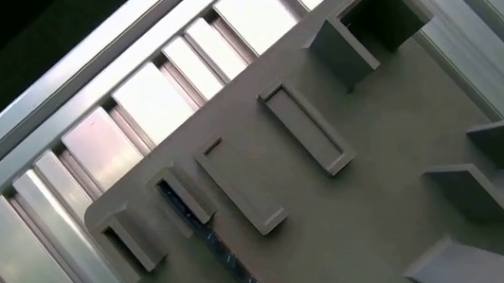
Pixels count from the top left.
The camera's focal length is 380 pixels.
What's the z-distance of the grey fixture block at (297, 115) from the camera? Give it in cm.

The range from the camera to the grey fixture block at (297, 115) is 19.9 cm.

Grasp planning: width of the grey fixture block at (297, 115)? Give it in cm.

A gripper closing on the grey fixture block at (297, 115) needs an opening of about 1.8 cm.

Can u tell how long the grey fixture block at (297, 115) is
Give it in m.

The length of the grey fixture block at (297, 115) is about 0.056 m.

